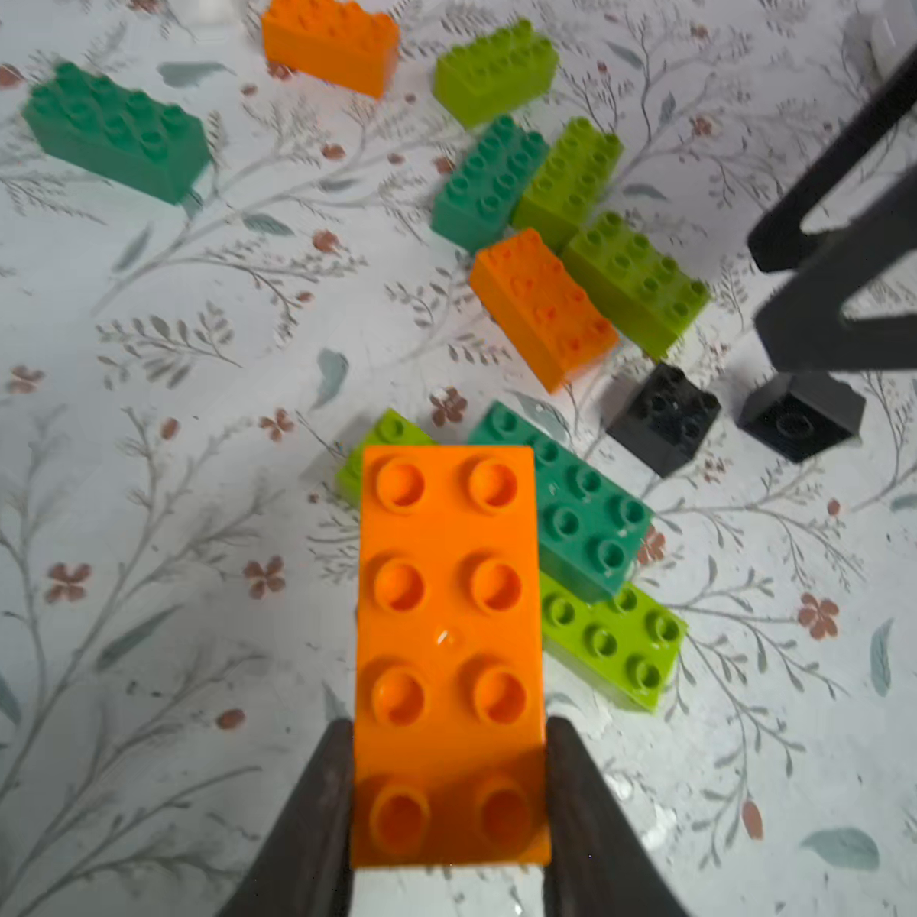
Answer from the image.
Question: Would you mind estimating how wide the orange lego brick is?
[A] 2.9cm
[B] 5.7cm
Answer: [A] 2.9cm

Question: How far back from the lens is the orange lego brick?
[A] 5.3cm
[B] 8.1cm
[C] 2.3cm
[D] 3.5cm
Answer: [B] 8.1cm

